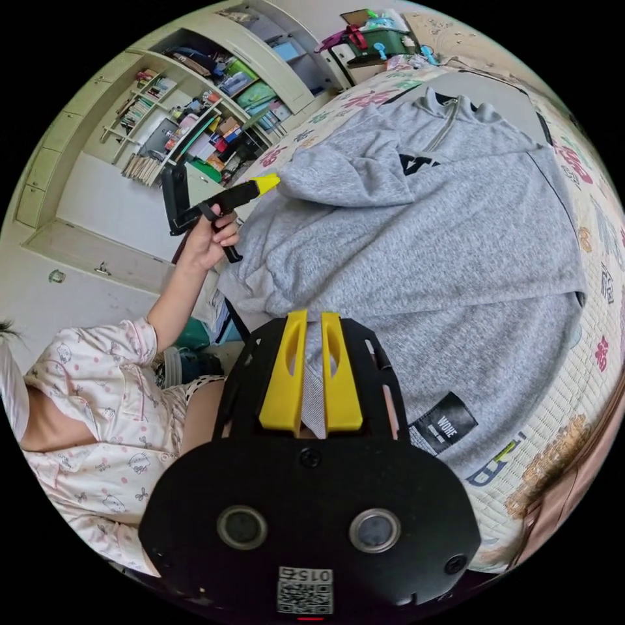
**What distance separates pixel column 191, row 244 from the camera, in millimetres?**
253 mm

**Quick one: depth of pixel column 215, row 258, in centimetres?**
29.5 cm

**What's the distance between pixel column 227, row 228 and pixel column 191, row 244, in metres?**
0.069 m

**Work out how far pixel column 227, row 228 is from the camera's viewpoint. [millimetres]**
260 mm

